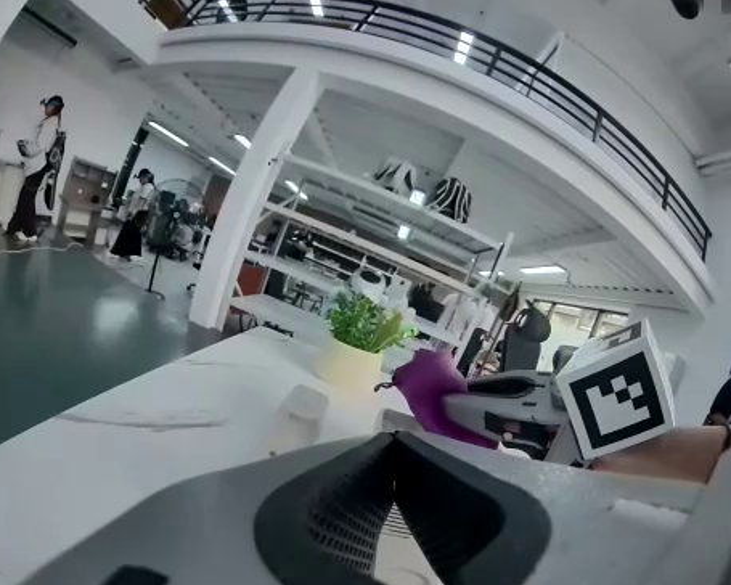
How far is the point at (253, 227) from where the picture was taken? 1.97 m.
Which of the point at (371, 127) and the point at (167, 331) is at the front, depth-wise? The point at (167, 331).
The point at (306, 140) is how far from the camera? 3.35 m.
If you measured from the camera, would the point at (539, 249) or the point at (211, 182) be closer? The point at (539, 249).
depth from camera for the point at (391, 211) 2.18 m.
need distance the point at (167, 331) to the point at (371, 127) 3.06 m.
